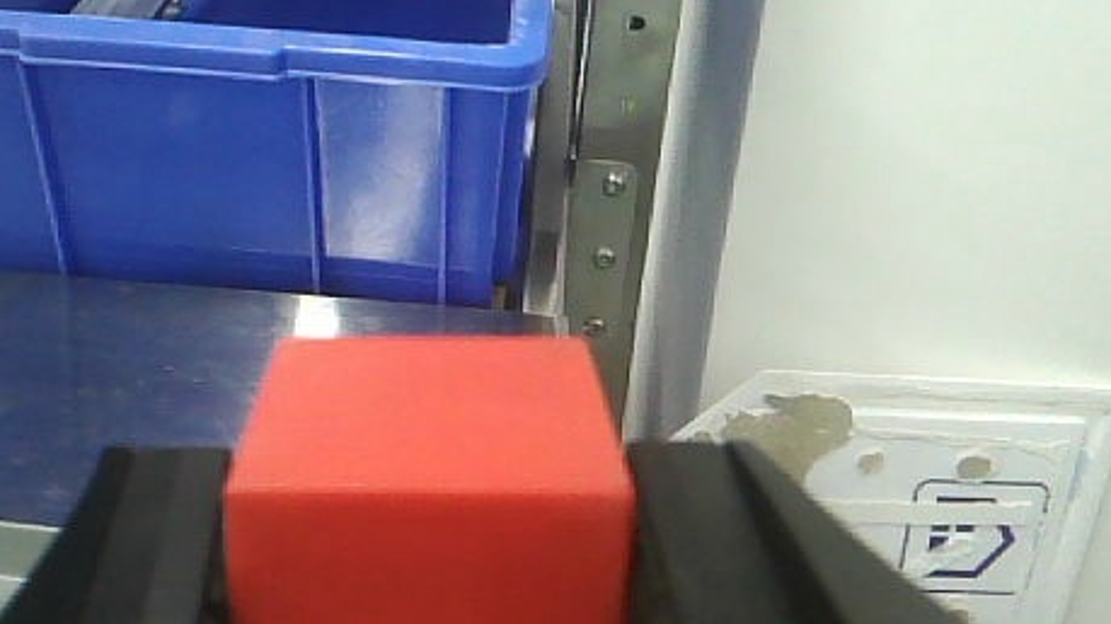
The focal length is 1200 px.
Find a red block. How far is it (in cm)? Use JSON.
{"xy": [434, 506], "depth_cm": 8.9}
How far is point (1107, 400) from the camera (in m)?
0.827
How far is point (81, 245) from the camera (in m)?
0.623
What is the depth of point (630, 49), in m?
0.676
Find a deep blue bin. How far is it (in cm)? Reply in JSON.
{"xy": [320, 131], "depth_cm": 56.6}
